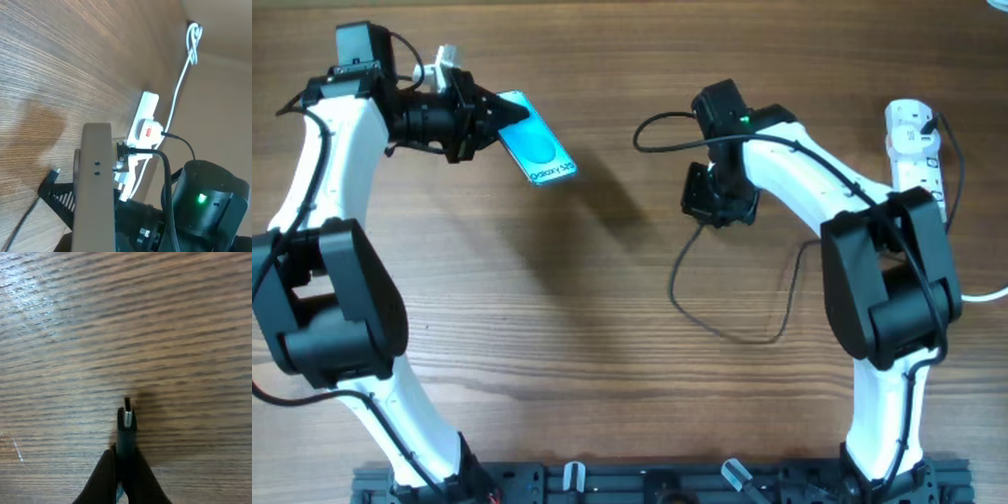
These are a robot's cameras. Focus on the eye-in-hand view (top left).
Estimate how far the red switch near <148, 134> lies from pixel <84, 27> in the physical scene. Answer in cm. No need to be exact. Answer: ~31 cm
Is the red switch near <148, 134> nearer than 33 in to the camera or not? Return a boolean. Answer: true
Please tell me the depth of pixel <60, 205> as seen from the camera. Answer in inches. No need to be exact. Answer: ~14 in
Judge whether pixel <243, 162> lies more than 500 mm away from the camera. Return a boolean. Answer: true
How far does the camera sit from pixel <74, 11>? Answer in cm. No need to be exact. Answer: ~33 cm
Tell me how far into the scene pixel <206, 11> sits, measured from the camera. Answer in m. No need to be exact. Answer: ~0.71 m
